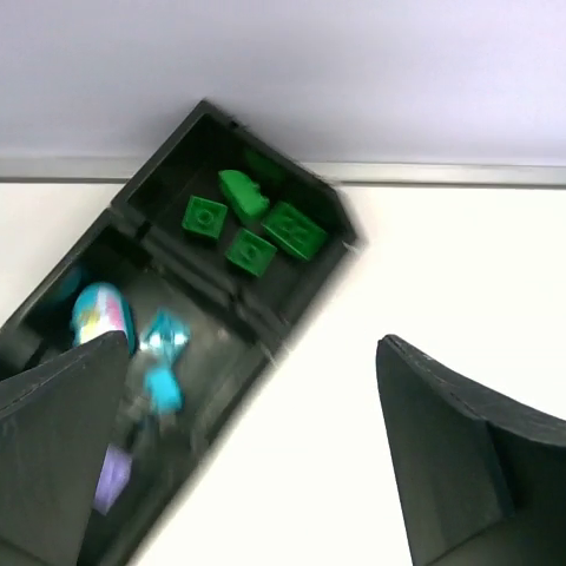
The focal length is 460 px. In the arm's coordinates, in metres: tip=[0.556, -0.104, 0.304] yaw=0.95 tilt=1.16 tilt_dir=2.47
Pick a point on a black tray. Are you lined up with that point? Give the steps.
Black tray: at (239, 315)
Spot straight below the gripper: (223, 388)
Error right in the image ≈ 0.009 m
Error up in the image ≈ 0.052 m
Image right, in the arm's axes = (cos(yaw), sin(yaw)) = (cos(0.95), sin(0.95)) = (0.582, 0.813)
Image up, in the arm's axes = (-sin(yaw), cos(yaw)) = (-0.813, 0.582)
Move = error right · image right + error up · image up = 0.009 · (0.582, 0.813) + 0.052 · (-0.813, 0.582) = (-0.037, 0.038) m
Target = tip + move = (0.556, -0.104) + (-0.037, 0.038) = (0.519, -0.066) m
Length of the move = √((-0.037)² + 0.038²) = 0.053 m
Lined up (within 0.02 m)? 0.053 ≥ 0.02, so no
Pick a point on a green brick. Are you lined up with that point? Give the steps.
Green brick: at (250, 252)
Spot straight below the gripper: (223, 388)
Error right in the image ≈ 0.021 m
Error up in the image ≈ 0.119 m
Image right, in the arm's axes = (cos(yaw), sin(yaw)) = (cos(0.95), sin(0.95)) = (0.582, 0.813)
Image up, in the arm's axes = (-sin(yaw), cos(yaw)) = (-0.813, 0.582)
Move = error right · image right + error up · image up = 0.021 · (0.582, 0.813) + 0.119 · (-0.813, 0.582) = (-0.085, 0.086) m
Target = tip + move = (0.556, -0.104) + (-0.085, 0.086) = (0.471, -0.018) m
Length of the move = √((-0.085)² + 0.086²) = 0.121 m
Lined up (within 0.02 m)? 0.121 ≥ 0.02, so no
